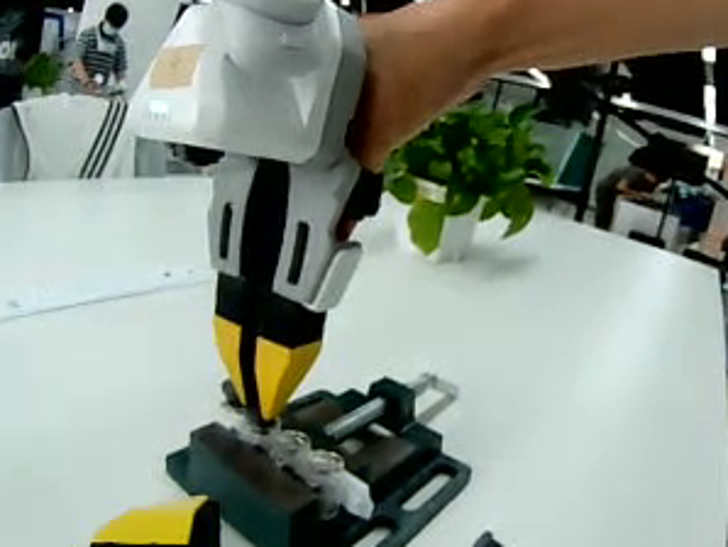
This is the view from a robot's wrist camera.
Question: Please give distance of pixel column 179, row 184 from pixel column 74, row 23. Give it in millimeters. Just the number.
Answer: 5761

Question: Please give distance of pixel column 338, row 123 from pixel column 235, row 269. Give it in millimeters. Just the number.
Answer: 87

Question: Please give distance of pixel column 370, row 372 from pixel column 150, row 367. Give it in millimeters. Just the number.
Answer: 192

Question: Let me know the depth of pixel column 235, row 269. Give it in millimeters. Just the number.
Answer: 241

